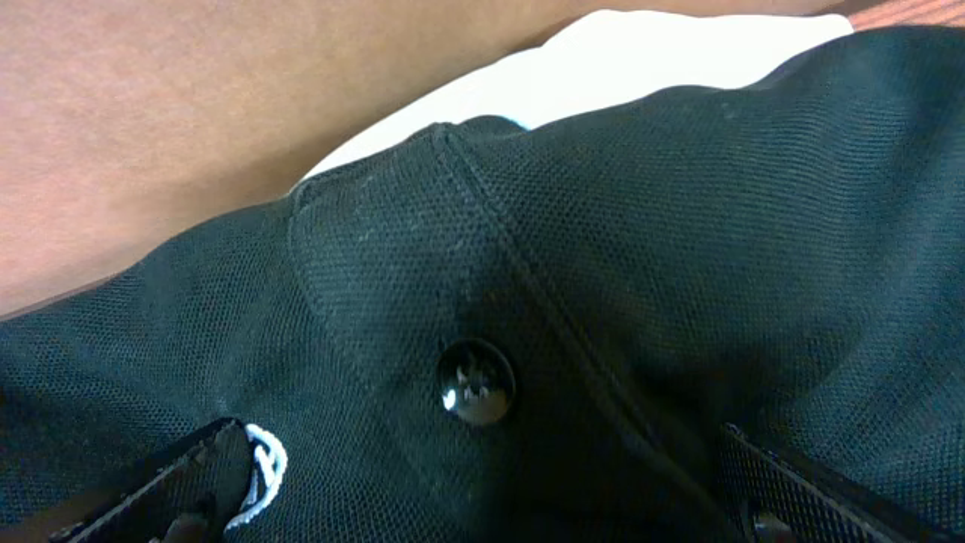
1. Tell me how far the end effector's fingertips are from the black garment at [695, 243]. Report lengths in millimetres. Digits only.
57
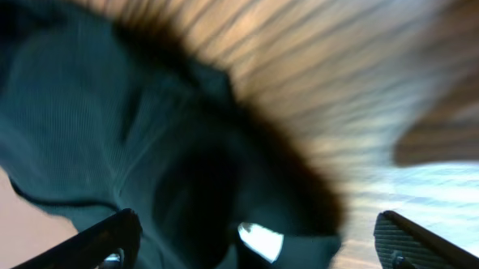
2. Tell me how far the end effector's fingertips are from the black garment at [130, 135]. Report lengths in millimetres. Digits only.
81
